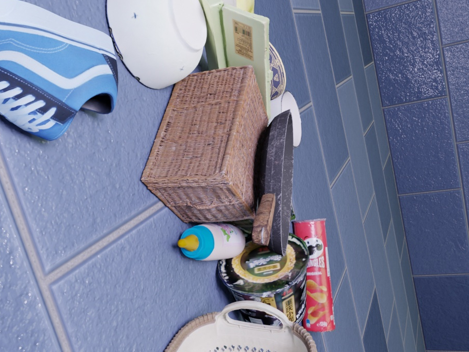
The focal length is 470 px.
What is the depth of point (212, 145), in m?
0.581
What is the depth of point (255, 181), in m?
0.780
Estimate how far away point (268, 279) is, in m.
0.674
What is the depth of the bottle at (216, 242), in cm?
65.0
